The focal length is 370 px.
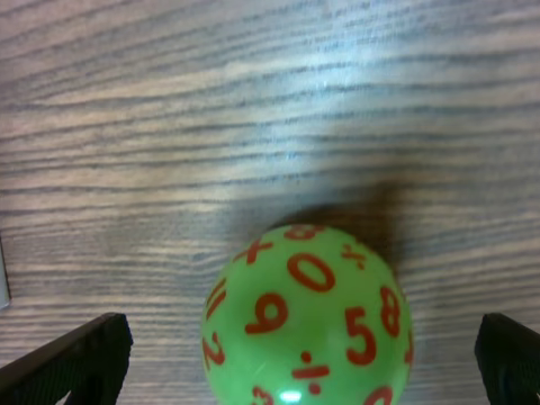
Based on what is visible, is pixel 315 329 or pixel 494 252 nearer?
pixel 315 329

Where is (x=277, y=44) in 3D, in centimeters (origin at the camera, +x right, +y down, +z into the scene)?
(0.3, -5.8, 13.4)

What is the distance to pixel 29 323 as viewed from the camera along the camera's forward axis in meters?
0.181

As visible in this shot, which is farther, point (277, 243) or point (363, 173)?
point (363, 173)

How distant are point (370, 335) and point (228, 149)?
89 millimetres

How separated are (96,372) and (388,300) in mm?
73

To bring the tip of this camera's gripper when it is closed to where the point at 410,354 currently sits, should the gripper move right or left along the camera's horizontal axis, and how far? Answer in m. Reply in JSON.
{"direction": "right", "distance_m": 0.032}

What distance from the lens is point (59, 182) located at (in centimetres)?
16.4

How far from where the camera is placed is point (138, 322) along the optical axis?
6.66 inches

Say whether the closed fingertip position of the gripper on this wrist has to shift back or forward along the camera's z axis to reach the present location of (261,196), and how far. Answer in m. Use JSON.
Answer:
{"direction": "forward", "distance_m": 0.051}

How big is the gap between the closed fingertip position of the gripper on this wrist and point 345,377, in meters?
0.016

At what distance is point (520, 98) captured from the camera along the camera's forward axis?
12.0cm

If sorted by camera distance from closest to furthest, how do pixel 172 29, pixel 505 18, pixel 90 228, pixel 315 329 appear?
pixel 315 329 < pixel 505 18 < pixel 172 29 < pixel 90 228

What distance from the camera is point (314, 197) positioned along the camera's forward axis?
14.2cm

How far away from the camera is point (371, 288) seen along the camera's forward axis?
0.094m

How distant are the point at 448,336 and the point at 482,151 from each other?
0.244 ft

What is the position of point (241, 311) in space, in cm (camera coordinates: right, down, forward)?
(-0.7, 2.7, 9.2)

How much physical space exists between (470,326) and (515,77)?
95 mm

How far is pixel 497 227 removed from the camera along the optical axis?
130 mm

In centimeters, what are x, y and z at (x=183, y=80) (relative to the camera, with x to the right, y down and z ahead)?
(-3.3, -4.7, 14.4)

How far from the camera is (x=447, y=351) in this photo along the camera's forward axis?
14.2 cm

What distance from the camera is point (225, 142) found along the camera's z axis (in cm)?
14.5

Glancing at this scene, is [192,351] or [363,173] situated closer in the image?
[363,173]

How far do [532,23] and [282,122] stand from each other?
9.2 centimetres

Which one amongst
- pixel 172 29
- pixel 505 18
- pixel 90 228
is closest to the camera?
pixel 505 18

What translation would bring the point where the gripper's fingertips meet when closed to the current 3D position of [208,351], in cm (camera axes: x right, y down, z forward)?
(-2.3, 0.5, 0.4)

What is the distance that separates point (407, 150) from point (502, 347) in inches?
2.91
